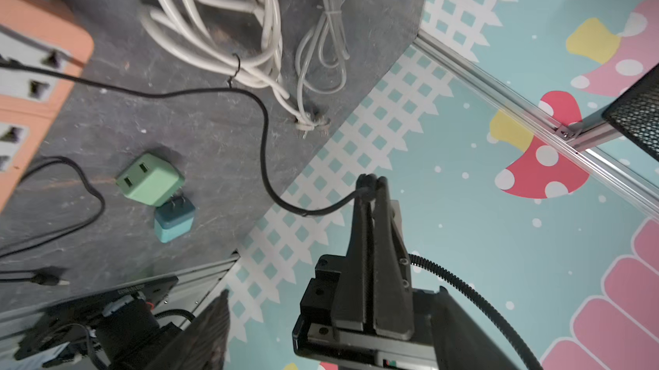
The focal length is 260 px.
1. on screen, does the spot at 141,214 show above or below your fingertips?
The spot at 141,214 appears above the fingertips in the 2D image.
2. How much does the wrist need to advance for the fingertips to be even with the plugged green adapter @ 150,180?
6.3 inches more.
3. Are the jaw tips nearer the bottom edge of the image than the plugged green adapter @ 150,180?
Yes.
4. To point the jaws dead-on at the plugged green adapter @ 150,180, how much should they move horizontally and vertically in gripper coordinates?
You'd move 6.8 inches left and 1.7 inches down.
